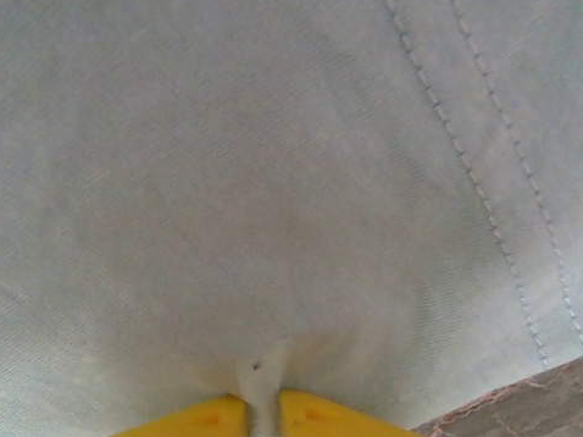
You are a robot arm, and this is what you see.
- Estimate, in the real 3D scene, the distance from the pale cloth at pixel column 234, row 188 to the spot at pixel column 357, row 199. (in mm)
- Around 18mm, point to point.
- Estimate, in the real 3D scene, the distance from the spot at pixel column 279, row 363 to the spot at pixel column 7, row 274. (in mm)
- Around 46mm, point to point.
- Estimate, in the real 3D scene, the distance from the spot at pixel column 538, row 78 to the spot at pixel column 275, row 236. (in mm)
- Around 43mm, point to point.
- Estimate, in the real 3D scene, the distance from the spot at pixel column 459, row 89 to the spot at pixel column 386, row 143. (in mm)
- Around 12mm, point to point.
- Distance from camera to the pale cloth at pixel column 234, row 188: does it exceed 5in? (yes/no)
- no
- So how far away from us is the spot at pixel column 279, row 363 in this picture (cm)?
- 8.2cm, roughly.
